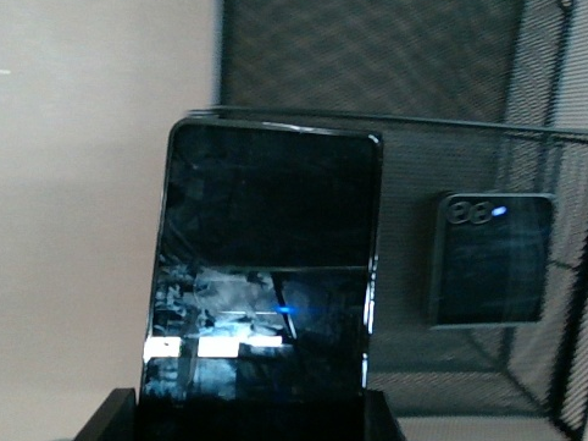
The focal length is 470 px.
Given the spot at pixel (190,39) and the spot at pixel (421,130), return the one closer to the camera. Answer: the spot at pixel (421,130)
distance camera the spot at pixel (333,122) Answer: 256 millimetres
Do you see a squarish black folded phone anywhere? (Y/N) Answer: Y
